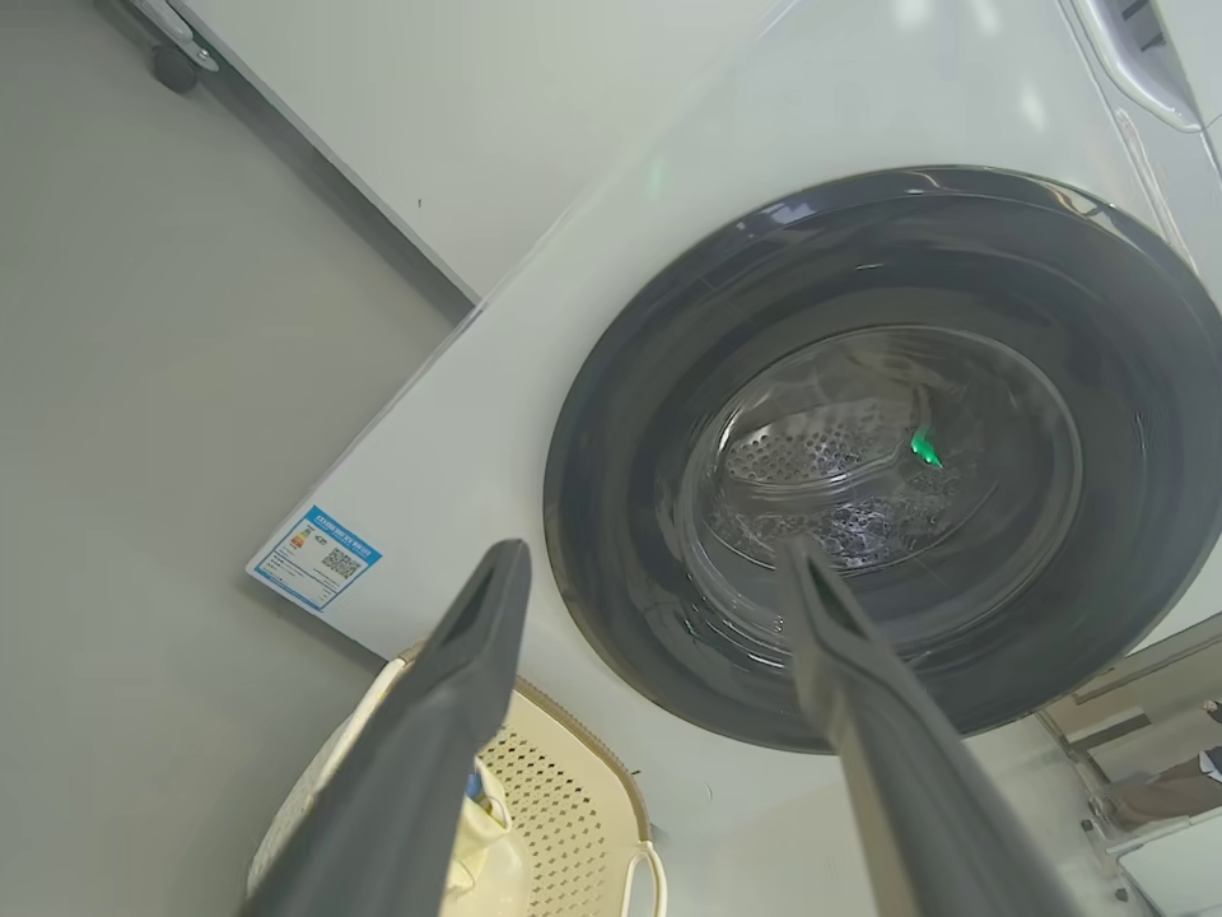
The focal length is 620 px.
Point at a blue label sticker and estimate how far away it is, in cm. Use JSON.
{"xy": [318, 558], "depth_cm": 51.6}
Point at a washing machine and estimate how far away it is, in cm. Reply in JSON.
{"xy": [964, 320], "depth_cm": 38.3}
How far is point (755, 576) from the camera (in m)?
0.53
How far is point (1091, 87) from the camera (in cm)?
32.9
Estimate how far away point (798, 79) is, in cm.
33.3
